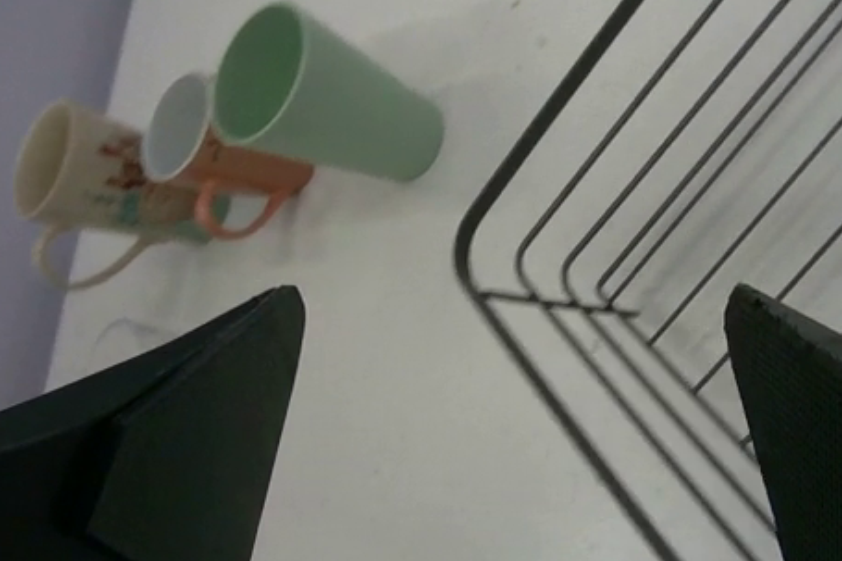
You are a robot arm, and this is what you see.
> If you read the photo like a line of English text, does the beige mug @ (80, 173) come after or before the middle?
Before.
> Leave the rightmost of the two items and take the other. Which one gets taken, the mint green tumbler or the beige mug?
The beige mug.
